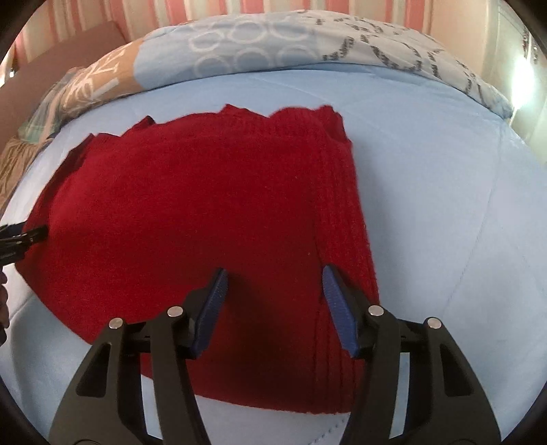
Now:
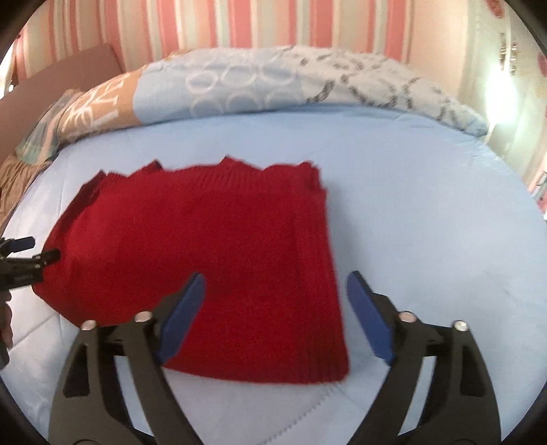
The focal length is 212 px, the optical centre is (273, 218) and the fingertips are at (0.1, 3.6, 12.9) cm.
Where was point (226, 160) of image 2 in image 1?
[228, 108]
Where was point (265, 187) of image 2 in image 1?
[275, 133]
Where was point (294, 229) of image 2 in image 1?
[313, 185]
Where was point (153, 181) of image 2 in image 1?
[143, 137]
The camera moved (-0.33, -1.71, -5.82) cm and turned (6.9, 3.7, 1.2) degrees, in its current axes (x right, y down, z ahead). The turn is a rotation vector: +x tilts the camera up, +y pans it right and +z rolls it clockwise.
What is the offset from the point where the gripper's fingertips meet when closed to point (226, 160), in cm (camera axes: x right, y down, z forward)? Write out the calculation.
In image 1: (228, 108)
Lens distortion: too large to triangulate
Depth ≈ 30.4 cm
Right of the camera ≈ -7.1 cm
Down from the camera ≈ -8.7 cm
From the fingertips = (right, down, depth) − fingertips = (-7.1, -8.7, 30.4) − (0.1, 3.6, 12.9) = (-7.2, -12.3, 17.5) cm
Would closing now pinch that exact spot? no
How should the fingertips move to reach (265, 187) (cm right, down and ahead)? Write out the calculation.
In image 1: (275, 133)
Lens distortion: too large to triangulate
Depth ≈ 24.3 cm
Right of the camera = (x − centre x) × depth ÷ focal length = (265 − 273) × 24.3 ÷ 212 = -0.9 cm
Down from the camera = (y − centre y) × depth ÷ focal length = (187 − 218) × 24.3 ÷ 212 = -3.6 cm
From the fingertips = (right, down, depth) − fingertips = (-0.9, -3.6, 24.3) − (0.1, 3.6, 12.9) = (-1.0, -7.2, 11.4) cm
Would closing now pinch that exact spot? no
